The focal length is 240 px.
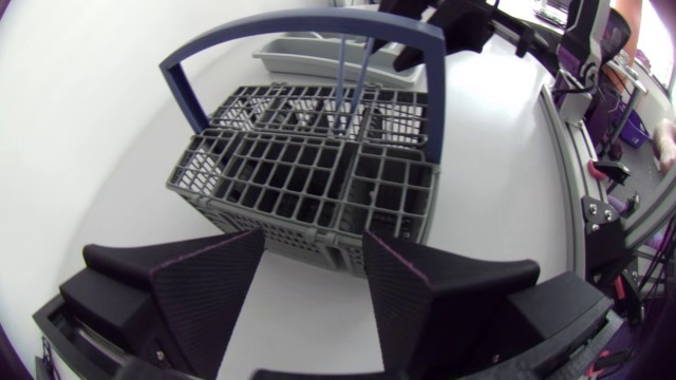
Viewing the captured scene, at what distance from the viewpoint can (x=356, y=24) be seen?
0.094 m

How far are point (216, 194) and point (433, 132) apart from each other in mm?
161

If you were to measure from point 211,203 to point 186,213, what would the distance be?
19.2 centimetres

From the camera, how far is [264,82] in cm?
49.0

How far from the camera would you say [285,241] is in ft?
0.612

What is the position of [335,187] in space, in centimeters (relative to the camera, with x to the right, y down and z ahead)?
(0.5, 1.0, 16.5)

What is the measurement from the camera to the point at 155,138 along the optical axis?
1.494 feet

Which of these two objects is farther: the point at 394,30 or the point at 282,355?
the point at 282,355

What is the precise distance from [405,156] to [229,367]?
0.273m

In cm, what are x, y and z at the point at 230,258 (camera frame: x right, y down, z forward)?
(-3.4, 3.0, 7.5)

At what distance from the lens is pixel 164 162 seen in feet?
1.296

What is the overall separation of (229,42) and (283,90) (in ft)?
2.146

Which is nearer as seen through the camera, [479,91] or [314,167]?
[314,167]

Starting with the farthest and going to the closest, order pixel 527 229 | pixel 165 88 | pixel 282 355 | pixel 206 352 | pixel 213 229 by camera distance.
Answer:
pixel 165 88 → pixel 213 229 → pixel 527 229 → pixel 282 355 → pixel 206 352

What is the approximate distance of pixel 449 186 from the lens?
0.269 meters

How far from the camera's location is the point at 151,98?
0.500 meters

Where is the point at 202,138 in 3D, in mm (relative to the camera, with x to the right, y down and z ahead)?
(-123, -33, 211)

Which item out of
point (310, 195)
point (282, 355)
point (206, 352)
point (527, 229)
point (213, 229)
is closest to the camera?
point (206, 352)

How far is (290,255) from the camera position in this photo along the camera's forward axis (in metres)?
0.235

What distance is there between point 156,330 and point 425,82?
18.70 inches

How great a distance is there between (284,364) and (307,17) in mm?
280

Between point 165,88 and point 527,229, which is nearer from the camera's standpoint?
point 527,229

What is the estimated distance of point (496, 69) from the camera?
410 mm
